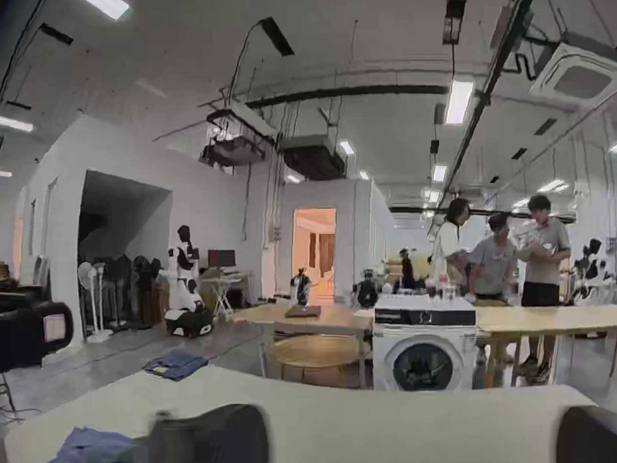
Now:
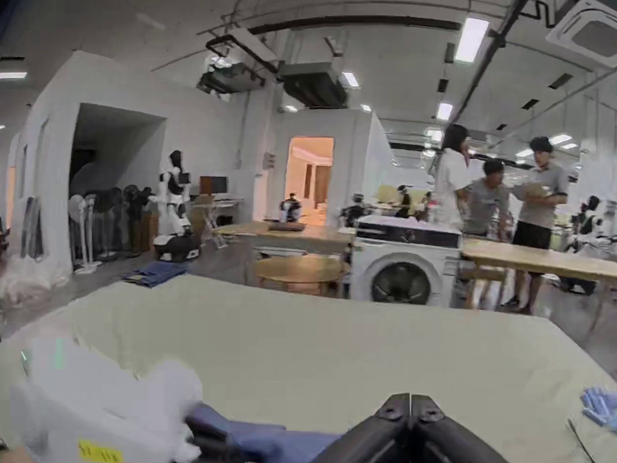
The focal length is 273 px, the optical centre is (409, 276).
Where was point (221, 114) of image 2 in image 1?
[225, 187]
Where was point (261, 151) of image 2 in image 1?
[267, 224]
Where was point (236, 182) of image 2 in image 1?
[244, 255]
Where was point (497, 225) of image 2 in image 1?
[504, 280]
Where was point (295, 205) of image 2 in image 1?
[304, 280]
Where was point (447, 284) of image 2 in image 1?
[468, 361]
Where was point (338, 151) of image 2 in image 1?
[341, 220]
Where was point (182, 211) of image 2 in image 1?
[193, 286]
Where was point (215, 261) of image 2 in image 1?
[228, 337]
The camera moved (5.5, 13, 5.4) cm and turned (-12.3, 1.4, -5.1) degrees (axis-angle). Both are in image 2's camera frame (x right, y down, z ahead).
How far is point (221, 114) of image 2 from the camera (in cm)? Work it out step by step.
Match in image 1: (225, 187)
Lens distortion: too large to triangulate
Depth by eye ≈ 434.1 cm
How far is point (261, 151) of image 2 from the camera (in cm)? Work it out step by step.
Match in image 1: (267, 224)
Lens distortion: too large to triangulate
Depth by eye ≈ 521.5 cm
